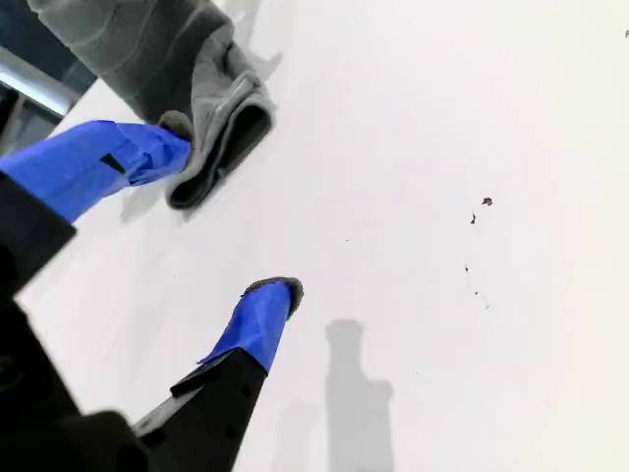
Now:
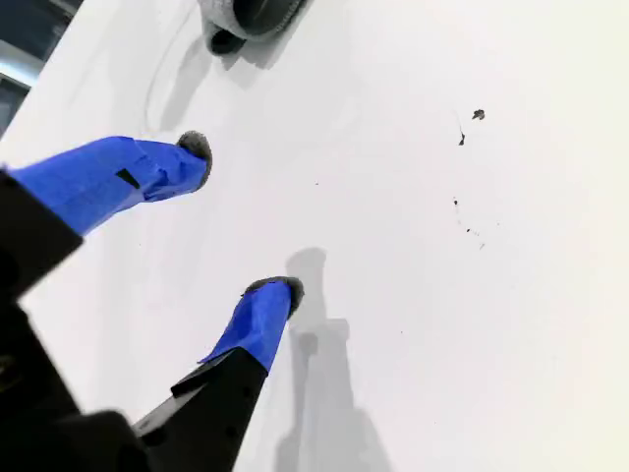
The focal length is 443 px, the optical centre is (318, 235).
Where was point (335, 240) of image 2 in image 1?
[362, 291]
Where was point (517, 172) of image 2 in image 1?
[517, 251]
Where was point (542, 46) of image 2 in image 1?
[539, 153]
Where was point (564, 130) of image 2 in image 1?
[554, 222]
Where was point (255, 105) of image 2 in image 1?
[293, 166]
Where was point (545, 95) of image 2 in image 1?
[541, 193]
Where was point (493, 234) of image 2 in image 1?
[496, 299]
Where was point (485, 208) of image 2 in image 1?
[490, 277]
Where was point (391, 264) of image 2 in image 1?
[411, 315]
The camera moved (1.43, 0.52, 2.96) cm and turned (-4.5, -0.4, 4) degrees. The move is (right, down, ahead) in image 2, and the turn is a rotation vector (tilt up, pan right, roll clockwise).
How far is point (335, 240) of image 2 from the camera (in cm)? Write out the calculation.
In image 1: (362, 291)
Lens distortion: small
Corrected for the turn = (362, 291) rotated by (4.5, 0.4, -4) degrees = (367, 253)
Disparity in x = 367 - 335 = 32 px
Pixels from centre = 367 - 318 = 49 px
Depth = (focal length · move right - pixels from centre · move ahead) / disparity = (443 · 1.43 - 49 · 2.96) / 32 = (633.49 - 145.04) / 32 = 488.45 / 32 = 15.3 cm
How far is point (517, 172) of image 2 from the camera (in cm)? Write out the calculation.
In image 1: (517, 251)
Lens distortion: small
Corrected for the turn = (517, 251) rotated by (4.5, 0.4, -4) degrees = (520, 202)
Disparity in y = 202 - 172 = 30 px
Pixels from centre = 202 - 235 = -33 px
Depth = (focal length · move down - pixels from centre · move ahead) / disparity = (443 · 0.52 - (-33) · 2.96) / 30 = (230.36 - (-97.68)) / 30 = 328.04 / 30 = 10.9 cm
